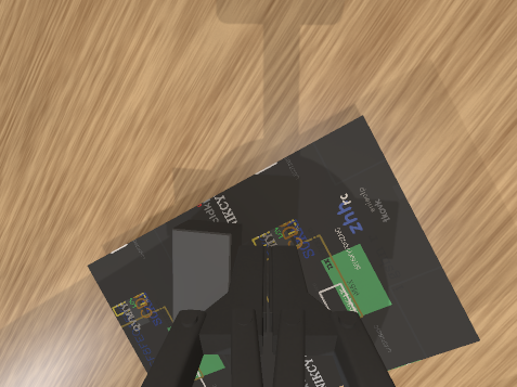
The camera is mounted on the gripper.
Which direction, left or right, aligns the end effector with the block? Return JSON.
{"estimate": "left"}
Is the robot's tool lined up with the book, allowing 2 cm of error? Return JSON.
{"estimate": false}
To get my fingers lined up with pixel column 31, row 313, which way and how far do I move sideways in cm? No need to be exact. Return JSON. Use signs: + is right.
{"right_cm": -18}
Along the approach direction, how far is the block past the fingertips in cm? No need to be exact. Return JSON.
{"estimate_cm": 3}
